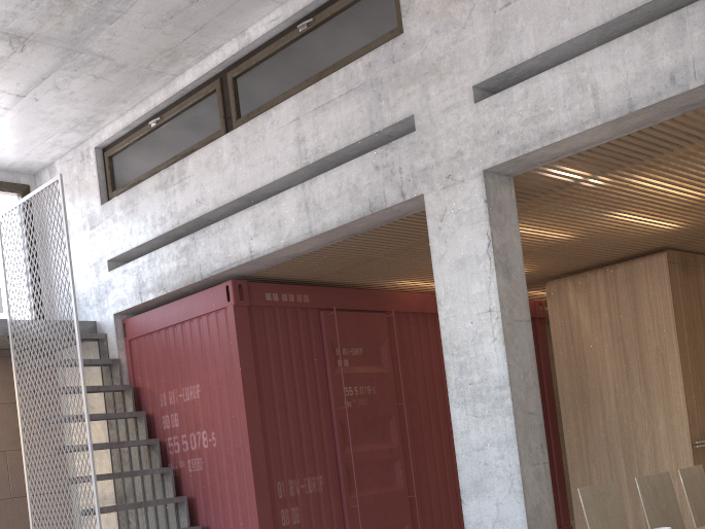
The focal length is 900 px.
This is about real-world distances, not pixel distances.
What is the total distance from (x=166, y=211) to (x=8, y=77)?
1.70m

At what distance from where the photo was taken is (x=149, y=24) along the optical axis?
773 cm

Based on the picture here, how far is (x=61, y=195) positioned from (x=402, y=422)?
3942 millimetres

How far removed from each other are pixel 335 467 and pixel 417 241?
2.35 m

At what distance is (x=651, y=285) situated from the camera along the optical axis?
9328 mm

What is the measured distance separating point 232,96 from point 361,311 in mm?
2448

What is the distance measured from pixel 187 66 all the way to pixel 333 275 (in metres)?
2.25

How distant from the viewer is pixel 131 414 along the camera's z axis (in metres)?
8.83

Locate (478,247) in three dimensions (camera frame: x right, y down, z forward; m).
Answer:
(0.83, -0.11, 6.05)

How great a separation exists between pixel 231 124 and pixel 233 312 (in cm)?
163

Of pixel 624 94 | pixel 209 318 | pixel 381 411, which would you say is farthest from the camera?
pixel 381 411

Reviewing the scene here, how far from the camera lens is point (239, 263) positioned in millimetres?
7921

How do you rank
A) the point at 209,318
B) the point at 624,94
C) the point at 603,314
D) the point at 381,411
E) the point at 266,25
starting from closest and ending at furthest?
the point at 624,94, the point at 266,25, the point at 209,318, the point at 381,411, the point at 603,314

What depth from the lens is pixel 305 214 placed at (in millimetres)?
7333

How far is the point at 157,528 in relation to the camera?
868cm

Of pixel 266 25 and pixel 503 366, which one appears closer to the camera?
pixel 503 366

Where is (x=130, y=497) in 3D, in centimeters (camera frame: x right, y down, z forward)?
(-229, 237, 908)

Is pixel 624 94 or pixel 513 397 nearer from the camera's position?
pixel 624 94

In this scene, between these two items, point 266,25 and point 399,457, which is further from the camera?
point 399,457

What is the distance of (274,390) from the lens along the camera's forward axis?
325 inches

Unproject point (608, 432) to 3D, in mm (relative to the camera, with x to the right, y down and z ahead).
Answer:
(2769, 1793, 9514)

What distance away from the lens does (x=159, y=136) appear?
9.10m

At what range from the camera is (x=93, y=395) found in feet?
31.8
